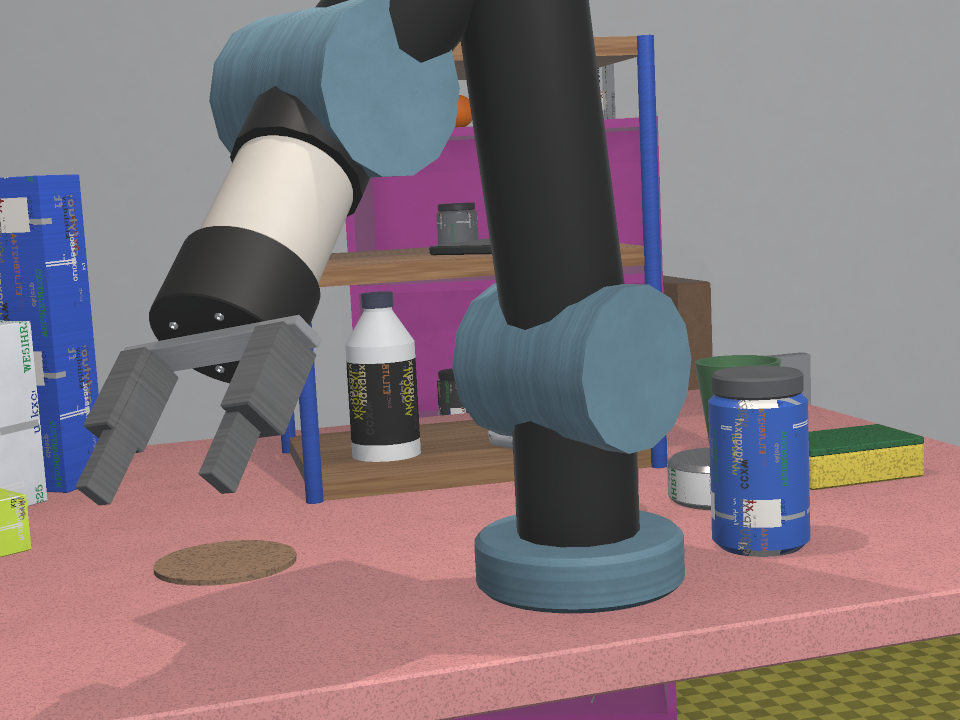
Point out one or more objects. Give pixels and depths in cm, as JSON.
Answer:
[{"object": "coaster", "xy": [225, 562], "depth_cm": 97.6}, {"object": "bottle", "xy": [382, 384], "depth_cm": 122.9}]

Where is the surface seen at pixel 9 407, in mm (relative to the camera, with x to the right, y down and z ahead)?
(-410, 41, 1182)

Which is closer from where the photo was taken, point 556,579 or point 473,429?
point 556,579

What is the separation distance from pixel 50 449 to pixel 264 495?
0.703 ft

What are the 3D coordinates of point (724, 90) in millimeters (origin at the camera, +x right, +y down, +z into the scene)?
(809, -892, 4488)

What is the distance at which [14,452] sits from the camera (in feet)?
3.896

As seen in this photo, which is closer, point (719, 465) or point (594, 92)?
point (594, 92)

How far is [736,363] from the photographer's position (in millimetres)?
1328

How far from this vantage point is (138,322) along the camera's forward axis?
4.755 meters

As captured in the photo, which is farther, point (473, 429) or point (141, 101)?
point (141, 101)

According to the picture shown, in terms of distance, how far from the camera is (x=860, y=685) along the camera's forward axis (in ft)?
9.748

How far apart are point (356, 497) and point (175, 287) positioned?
49.9 cm

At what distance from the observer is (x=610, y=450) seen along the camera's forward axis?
0.847 m

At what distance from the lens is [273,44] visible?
0.798m

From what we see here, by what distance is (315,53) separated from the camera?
761mm

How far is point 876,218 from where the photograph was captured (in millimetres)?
4507

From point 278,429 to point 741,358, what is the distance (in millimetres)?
751

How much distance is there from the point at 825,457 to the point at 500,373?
38.3 cm
